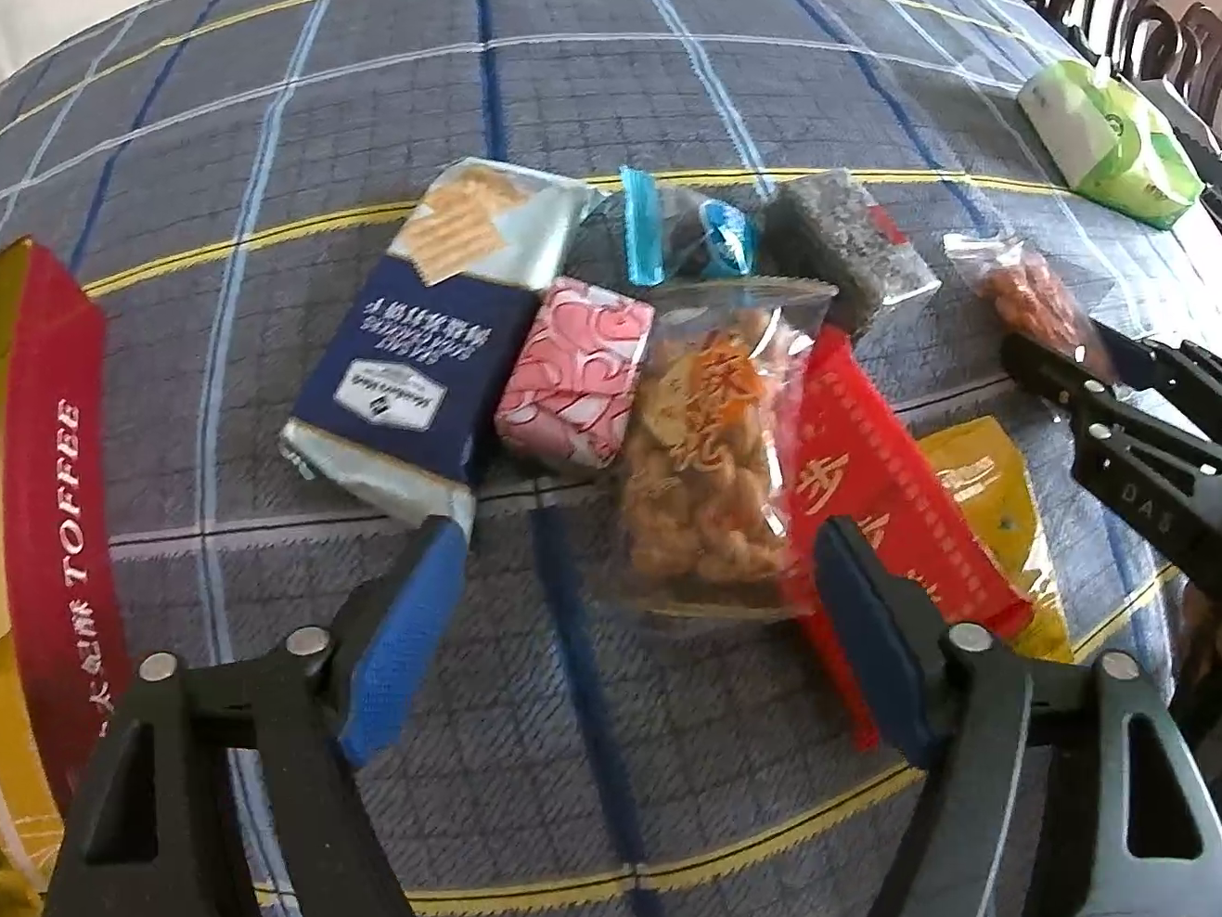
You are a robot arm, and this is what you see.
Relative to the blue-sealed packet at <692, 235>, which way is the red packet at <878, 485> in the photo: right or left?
Right.
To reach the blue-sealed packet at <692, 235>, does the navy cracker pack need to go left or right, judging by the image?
Right.
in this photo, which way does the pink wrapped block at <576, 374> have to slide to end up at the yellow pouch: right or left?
Right.
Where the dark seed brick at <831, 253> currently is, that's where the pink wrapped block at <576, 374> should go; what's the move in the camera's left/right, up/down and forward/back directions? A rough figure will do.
8 centimetres to the right, 4 centimetres up, 3 centimetres forward.
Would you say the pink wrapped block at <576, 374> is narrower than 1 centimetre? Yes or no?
No.
